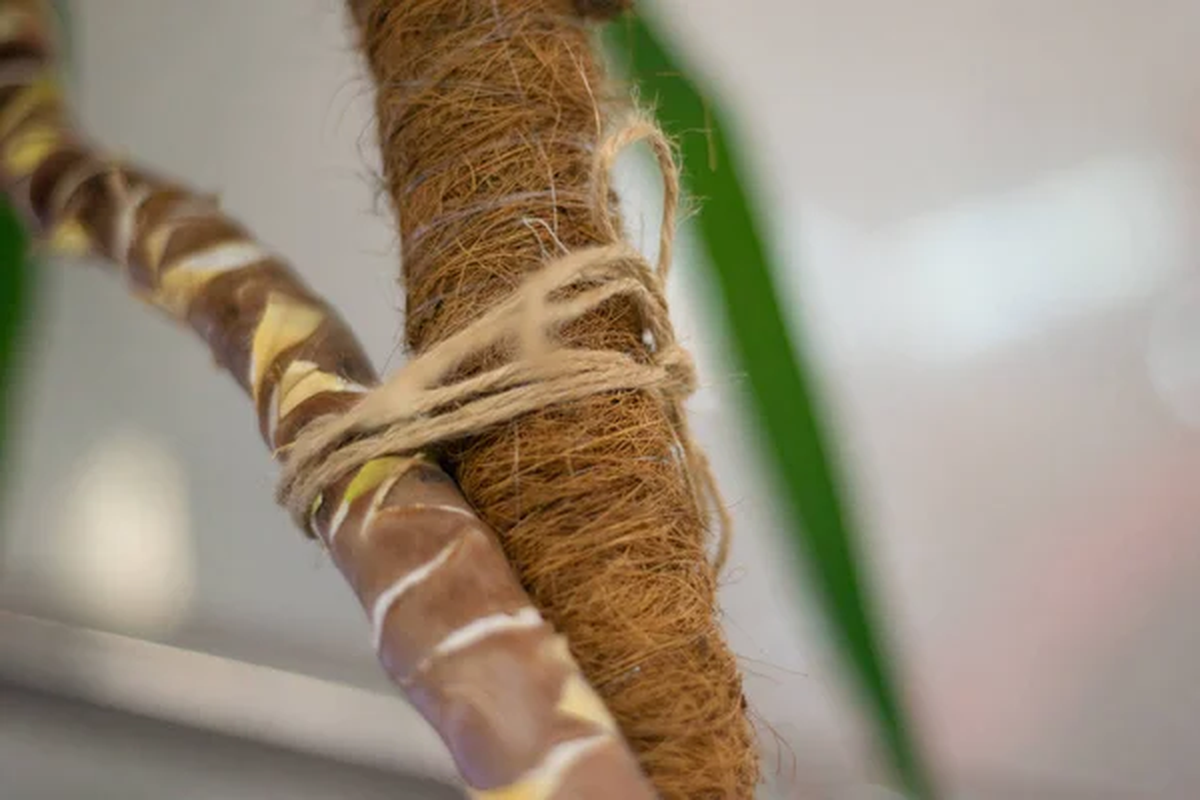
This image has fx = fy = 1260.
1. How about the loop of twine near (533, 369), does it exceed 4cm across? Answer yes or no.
Yes.
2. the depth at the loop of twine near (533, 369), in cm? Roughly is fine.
17cm.
